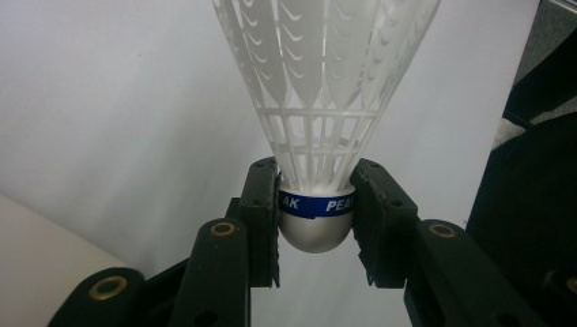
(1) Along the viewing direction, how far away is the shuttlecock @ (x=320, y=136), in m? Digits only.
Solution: 0.073
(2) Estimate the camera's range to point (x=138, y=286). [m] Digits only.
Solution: 0.056
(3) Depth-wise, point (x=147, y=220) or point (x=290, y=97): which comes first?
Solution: point (x=290, y=97)
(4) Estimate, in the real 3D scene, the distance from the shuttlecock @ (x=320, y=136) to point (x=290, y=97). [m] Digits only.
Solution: 0.012
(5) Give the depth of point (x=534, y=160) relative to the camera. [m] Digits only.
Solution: 0.265
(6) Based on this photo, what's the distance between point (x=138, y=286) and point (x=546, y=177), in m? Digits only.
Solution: 0.325
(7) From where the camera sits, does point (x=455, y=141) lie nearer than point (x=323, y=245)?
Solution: Nope
